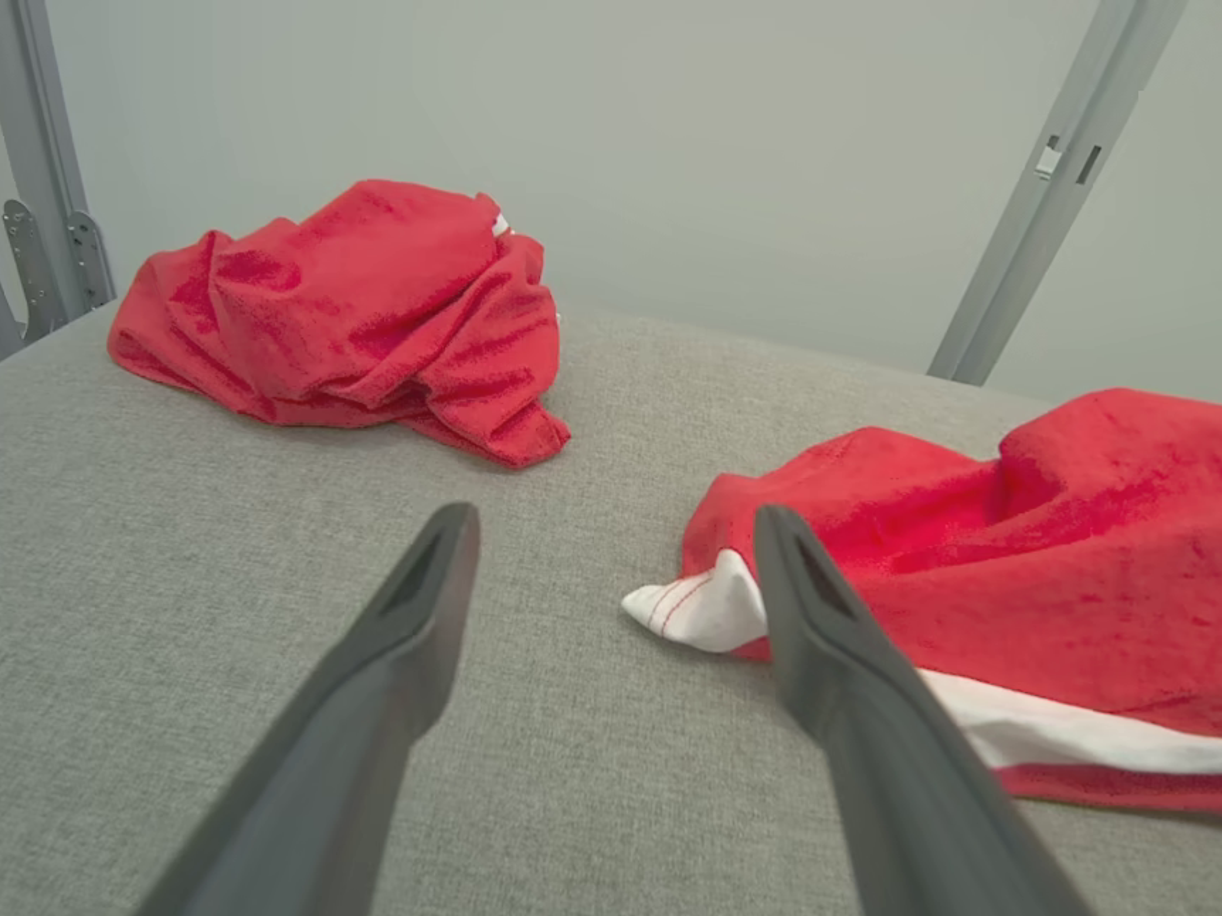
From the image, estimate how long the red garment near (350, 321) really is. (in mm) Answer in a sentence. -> A ruler laid along the red garment near (350, 321) would read about 194 mm.
